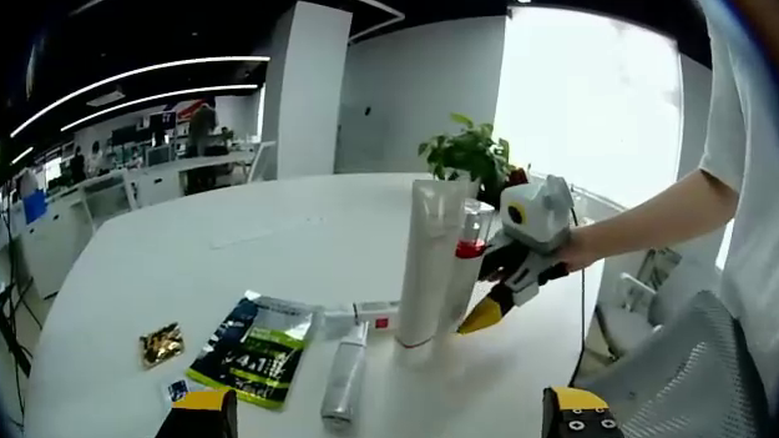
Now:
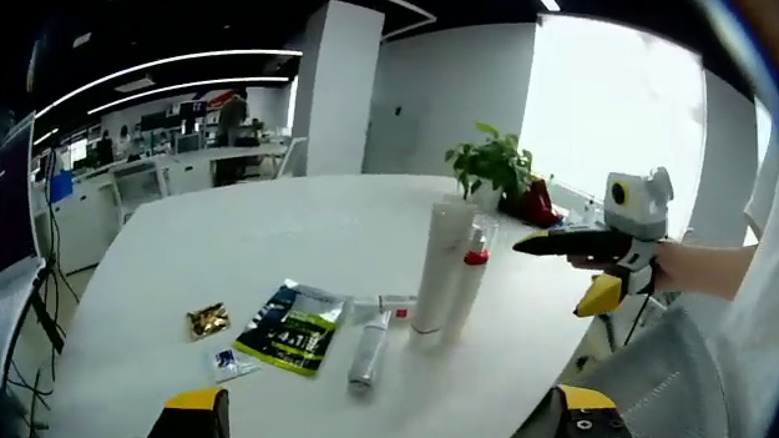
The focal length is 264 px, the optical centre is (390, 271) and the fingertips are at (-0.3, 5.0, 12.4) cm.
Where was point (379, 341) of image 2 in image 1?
[355, 362]
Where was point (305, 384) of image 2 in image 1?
[271, 420]
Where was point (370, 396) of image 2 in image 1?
[351, 431]
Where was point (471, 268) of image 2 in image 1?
[464, 263]
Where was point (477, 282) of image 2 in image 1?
[472, 279]
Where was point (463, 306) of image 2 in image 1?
[456, 309]
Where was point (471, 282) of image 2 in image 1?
[465, 280]
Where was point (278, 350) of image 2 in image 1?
[237, 377]
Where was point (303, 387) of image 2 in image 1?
[268, 423]
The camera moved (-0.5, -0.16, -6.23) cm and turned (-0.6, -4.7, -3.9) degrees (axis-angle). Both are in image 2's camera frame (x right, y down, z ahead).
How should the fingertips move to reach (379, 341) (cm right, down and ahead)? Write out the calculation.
In image 1: (355, 362)
Lens distortion: too large to triangulate
Depth by eye: about 29.8 cm
Right of the camera: about -1.3 cm
Down from the camera: about 8.1 cm
From the fingertips = (right, down, depth) - fingertips = (-1.3, 8.1, 29.8) - (-0.3, 5.0, 12.4) = (-1.0, 3.1, 17.4) cm
Between the fingers? no
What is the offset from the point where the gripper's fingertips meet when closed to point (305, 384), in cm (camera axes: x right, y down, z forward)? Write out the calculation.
In image 1: (271, 420)
Lens distortion: too large to triangulate
Depth by eye: about 26.0 cm
Right of the camera: about -9.2 cm
Down from the camera: about 12.4 cm
From the fingertips = (right, down, depth) - fingertips = (-9.2, 12.4, 26.0) - (-0.3, 5.0, 12.4) = (-8.9, 7.4, 13.6) cm
Between the fingers? no
